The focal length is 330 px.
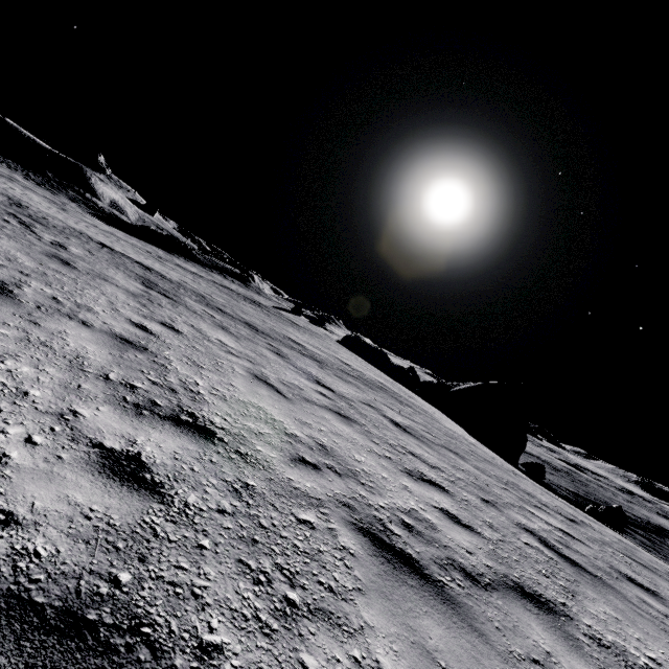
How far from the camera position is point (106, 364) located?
379cm

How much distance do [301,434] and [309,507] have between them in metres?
1.73

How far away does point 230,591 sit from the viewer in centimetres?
186

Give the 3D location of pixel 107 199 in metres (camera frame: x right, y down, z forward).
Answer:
(-36.79, -21.90, 54.12)

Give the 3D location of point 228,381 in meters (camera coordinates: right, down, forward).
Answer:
(-1.72, 0.76, 5.44)

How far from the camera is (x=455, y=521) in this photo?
4.50 m

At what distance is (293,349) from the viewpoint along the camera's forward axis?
43.4 feet

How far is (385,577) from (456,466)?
559 centimetres

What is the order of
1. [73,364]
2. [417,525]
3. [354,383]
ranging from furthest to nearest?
[354,383], [417,525], [73,364]

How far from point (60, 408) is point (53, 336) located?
1.65 metres

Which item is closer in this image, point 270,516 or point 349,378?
point 270,516

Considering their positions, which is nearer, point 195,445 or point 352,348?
point 195,445

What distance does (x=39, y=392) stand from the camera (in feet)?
8.84

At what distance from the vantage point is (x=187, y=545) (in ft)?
6.59

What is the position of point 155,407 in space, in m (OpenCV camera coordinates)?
(-1.83, 0.74, 3.41)

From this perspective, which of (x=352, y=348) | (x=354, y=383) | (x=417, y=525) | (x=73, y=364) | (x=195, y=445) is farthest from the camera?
(x=352, y=348)

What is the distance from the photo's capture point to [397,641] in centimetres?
211

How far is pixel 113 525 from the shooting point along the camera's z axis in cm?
189

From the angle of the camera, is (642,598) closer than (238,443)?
No

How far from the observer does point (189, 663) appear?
1.44 meters

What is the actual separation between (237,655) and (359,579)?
1157mm

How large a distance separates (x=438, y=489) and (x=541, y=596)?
1899mm

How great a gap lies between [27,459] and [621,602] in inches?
275
